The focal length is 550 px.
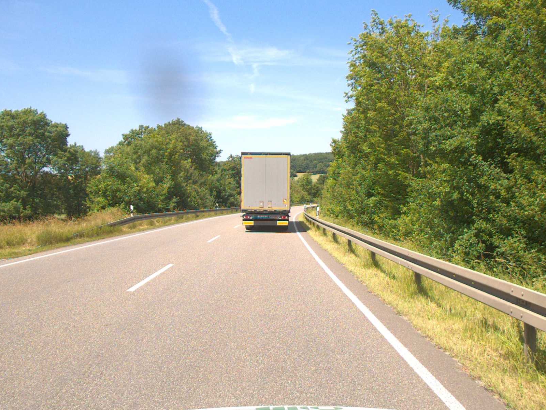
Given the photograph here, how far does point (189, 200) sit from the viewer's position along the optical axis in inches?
2437

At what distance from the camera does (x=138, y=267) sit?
42.5 feet

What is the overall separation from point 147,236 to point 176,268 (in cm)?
1187

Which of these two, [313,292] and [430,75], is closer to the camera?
[313,292]

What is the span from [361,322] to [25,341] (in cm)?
408

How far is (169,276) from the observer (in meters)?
11.3

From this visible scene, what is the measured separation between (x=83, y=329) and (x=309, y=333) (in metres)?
2.70

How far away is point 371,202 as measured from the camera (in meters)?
30.4

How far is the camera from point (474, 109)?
16.0 m

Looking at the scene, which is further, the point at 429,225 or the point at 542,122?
the point at 429,225

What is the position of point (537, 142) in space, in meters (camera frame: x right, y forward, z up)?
(5.28, 11.03, 1.19)

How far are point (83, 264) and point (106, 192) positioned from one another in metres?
29.7

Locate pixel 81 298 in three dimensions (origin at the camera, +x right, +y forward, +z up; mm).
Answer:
(-3068, 8810, -1426)

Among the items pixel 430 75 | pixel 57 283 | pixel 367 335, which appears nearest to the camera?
pixel 367 335

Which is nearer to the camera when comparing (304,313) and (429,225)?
(304,313)

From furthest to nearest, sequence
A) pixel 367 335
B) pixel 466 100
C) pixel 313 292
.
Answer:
1. pixel 466 100
2. pixel 313 292
3. pixel 367 335

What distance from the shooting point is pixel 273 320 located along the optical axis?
732 cm

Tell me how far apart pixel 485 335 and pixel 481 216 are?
27.5 feet

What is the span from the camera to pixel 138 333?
647cm

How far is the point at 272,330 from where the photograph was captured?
666 centimetres

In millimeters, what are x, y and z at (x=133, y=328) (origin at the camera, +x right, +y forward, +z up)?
(-1705, 6723, -1431)

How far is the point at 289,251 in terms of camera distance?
57.0 feet

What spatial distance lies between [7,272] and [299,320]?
7479 mm
